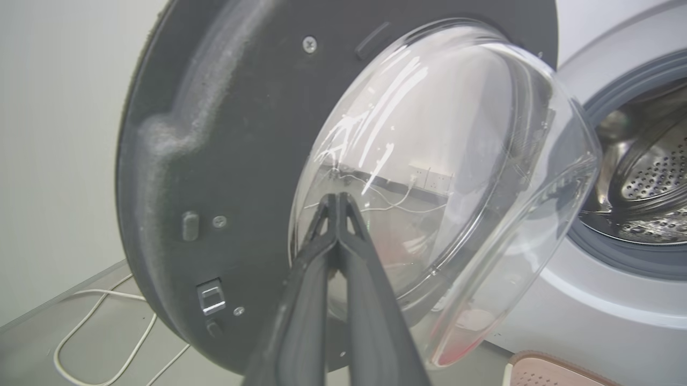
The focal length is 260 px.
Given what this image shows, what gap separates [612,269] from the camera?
1.361 feet

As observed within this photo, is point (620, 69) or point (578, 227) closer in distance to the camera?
point (620, 69)

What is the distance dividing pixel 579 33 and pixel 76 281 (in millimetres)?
1201

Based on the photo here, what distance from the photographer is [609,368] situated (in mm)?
461

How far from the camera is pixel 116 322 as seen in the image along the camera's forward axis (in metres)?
0.643

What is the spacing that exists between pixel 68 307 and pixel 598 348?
4.088 feet

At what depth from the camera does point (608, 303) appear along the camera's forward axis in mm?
432

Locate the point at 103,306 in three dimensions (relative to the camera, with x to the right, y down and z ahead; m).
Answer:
(-0.647, 0.332, 0.683)

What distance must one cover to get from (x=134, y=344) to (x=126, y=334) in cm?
4.3

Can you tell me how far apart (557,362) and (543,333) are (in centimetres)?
8.4

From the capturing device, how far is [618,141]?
365mm

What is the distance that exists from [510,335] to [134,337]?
872 millimetres

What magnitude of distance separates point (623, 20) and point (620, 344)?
53.7 cm

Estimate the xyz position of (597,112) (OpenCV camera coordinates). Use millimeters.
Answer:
(365, -103, 354)

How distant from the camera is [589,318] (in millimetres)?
448

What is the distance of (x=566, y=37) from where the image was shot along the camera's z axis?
326 millimetres

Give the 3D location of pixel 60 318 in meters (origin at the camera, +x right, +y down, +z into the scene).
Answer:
(-0.737, 0.352, 0.643)

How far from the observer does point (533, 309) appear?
0.499 m

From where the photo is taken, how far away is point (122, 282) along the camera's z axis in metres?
0.757
